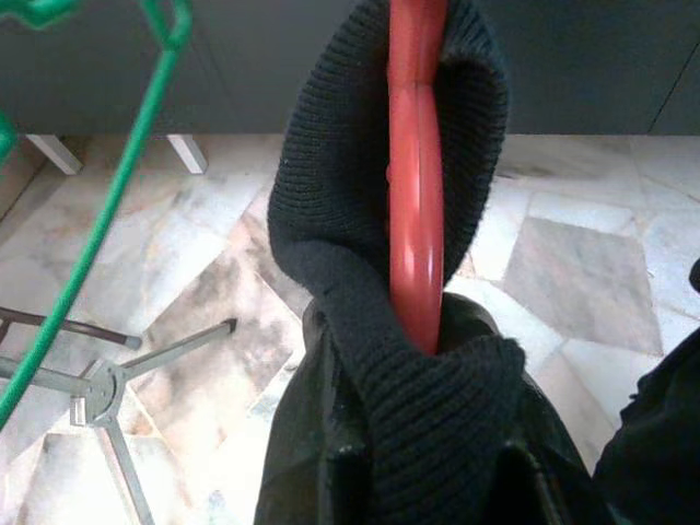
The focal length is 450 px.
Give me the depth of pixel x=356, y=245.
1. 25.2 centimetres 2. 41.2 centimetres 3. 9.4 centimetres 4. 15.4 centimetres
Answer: 3. 9.4 centimetres
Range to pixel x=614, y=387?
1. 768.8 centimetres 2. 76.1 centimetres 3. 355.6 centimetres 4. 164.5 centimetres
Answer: 2. 76.1 centimetres
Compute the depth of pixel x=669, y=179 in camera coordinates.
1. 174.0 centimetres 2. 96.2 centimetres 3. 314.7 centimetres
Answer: 2. 96.2 centimetres
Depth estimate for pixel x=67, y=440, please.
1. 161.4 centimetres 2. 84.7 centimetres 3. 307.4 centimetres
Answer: 2. 84.7 centimetres
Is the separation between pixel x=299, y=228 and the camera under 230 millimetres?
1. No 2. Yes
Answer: 2. Yes
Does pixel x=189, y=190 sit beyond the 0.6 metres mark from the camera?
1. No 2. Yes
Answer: 2. Yes
